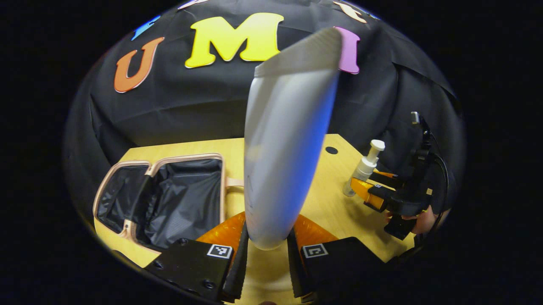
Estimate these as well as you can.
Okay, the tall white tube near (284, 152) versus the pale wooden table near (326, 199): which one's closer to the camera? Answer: The tall white tube
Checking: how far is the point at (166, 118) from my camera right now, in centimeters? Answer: About 39.9 cm
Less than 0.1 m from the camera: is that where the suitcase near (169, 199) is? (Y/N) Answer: N
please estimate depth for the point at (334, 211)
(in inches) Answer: About 11.0 in
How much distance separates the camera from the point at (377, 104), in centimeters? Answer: About 54.1 cm
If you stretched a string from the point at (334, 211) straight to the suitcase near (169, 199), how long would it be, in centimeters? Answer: About 42.2 cm
